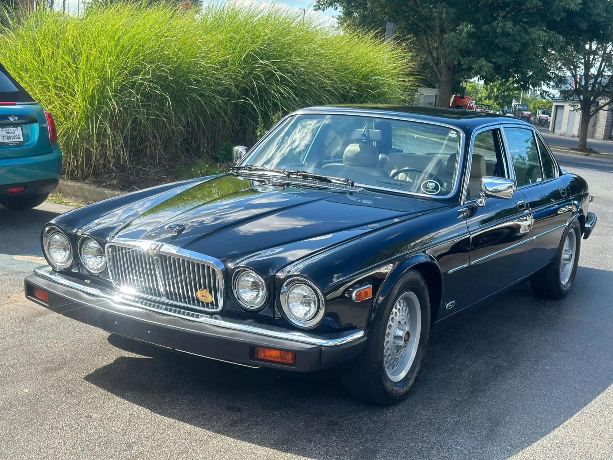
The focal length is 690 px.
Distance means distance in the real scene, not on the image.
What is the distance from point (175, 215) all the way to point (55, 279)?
0.75 metres

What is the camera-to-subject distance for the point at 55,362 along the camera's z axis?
3947 mm

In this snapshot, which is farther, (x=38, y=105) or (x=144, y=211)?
(x=38, y=105)

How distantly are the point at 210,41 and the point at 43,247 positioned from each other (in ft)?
23.9

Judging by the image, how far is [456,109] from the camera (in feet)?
17.9

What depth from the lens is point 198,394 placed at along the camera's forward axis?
364 centimetres

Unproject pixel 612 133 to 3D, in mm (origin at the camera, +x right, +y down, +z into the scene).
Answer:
(25146, -7895, 56500)

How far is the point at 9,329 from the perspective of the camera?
442 cm

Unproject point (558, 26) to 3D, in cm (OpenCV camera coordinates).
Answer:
(833, -671, 2269)

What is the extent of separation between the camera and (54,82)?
9148mm

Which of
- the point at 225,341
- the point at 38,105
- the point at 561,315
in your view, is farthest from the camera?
the point at 38,105

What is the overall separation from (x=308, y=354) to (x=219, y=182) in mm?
1881

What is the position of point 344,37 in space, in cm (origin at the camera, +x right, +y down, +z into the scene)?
(73, -369, 1316)

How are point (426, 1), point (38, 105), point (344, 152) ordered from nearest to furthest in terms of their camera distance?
1. point (344, 152)
2. point (38, 105)
3. point (426, 1)

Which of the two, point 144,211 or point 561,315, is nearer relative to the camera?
point 144,211

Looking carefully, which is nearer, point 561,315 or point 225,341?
point 225,341

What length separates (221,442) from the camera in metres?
3.13

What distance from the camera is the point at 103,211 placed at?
396cm

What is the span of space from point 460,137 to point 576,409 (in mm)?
1830

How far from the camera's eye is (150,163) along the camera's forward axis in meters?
9.63

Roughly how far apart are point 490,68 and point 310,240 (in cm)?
1970

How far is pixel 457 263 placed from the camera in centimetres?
404

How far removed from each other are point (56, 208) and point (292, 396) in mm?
5611
